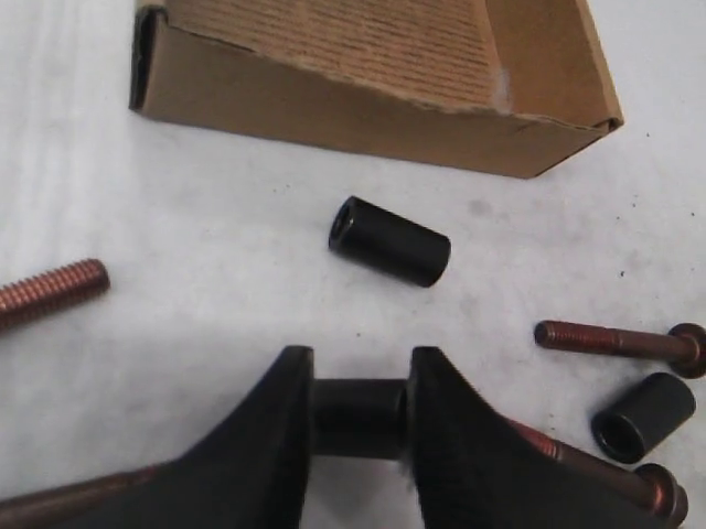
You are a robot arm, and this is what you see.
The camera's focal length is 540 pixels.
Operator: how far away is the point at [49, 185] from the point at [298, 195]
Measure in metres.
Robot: about 0.066 metres
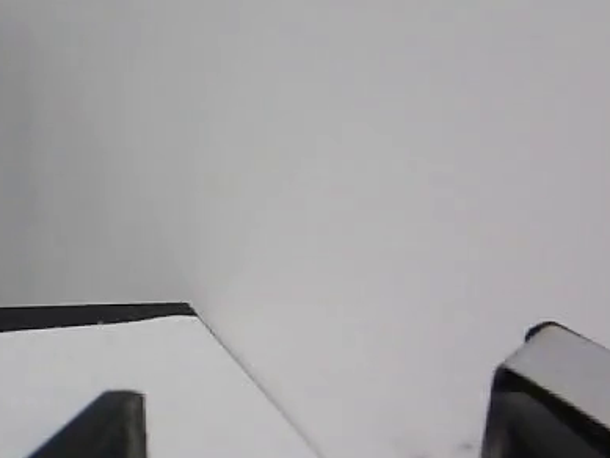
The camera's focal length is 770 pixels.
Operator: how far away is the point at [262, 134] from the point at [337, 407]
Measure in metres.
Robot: about 0.317 metres
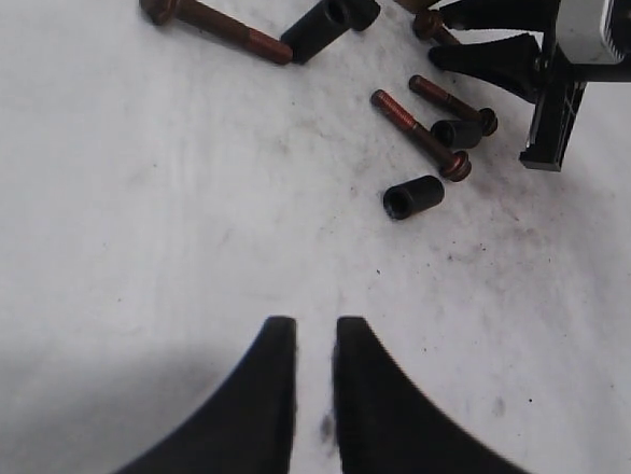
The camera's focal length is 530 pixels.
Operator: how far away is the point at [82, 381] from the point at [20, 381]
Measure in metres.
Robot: about 0.016 metres
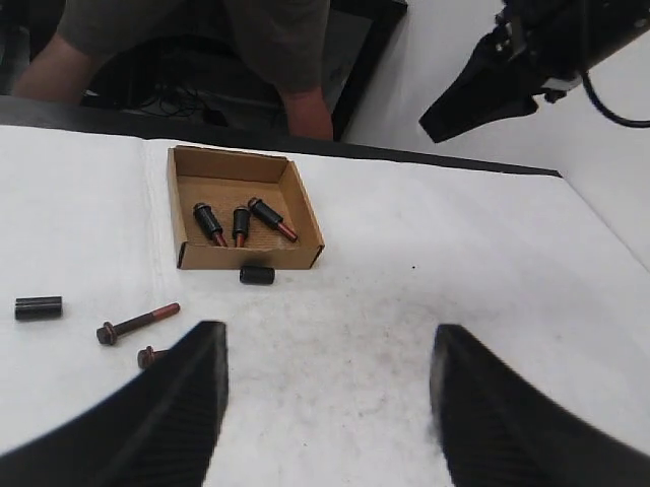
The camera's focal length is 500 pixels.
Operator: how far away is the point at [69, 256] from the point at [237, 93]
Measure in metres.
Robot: about 1.604 metres
